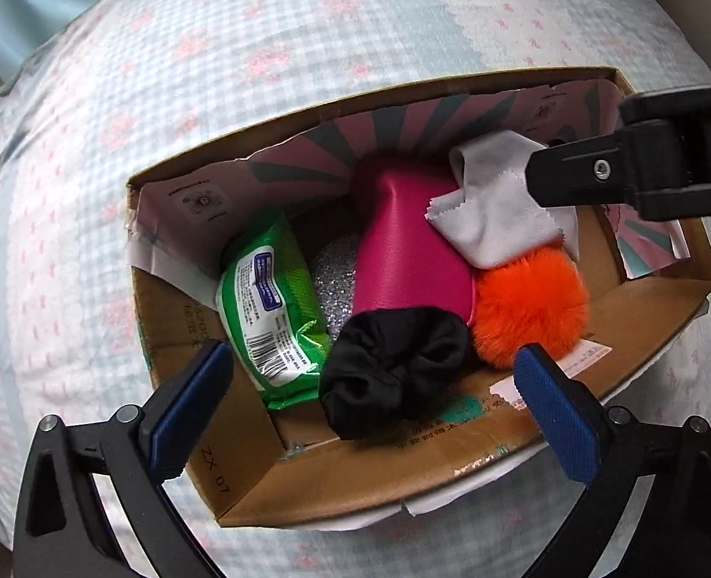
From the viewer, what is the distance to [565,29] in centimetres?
23.9

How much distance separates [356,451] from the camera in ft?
0.514

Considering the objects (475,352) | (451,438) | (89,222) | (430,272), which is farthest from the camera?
(89,222)

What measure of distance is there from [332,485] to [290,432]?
8.0cm

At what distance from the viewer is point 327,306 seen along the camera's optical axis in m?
0.200

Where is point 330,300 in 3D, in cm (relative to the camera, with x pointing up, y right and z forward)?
(-0.7, -1.5, 20.1)

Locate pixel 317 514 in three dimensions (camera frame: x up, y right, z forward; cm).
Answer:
(-9.2, -1.7, 11.2)

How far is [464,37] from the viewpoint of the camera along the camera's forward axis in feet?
0.790

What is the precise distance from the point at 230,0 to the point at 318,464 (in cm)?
45.2

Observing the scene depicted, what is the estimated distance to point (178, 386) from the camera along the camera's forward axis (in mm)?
90

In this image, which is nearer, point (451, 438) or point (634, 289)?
point (451, 438)

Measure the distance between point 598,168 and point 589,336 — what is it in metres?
0.136

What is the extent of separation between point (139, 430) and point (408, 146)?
0.598ft

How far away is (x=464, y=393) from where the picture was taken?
173 millimetres

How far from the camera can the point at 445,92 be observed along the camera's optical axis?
0.460 ft

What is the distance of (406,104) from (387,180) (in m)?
0.041

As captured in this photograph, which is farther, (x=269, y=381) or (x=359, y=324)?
(x=269, y=381)

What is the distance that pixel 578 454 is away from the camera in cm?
6.7

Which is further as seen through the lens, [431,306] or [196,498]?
[196,498]

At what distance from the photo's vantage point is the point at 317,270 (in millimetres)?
205

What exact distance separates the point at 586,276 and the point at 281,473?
0.244 meters

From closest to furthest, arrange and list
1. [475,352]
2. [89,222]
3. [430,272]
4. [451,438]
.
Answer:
[451,438] < [430,272] < [475,352] < [89,222]

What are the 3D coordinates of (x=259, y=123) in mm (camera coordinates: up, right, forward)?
(73, -45, 134)
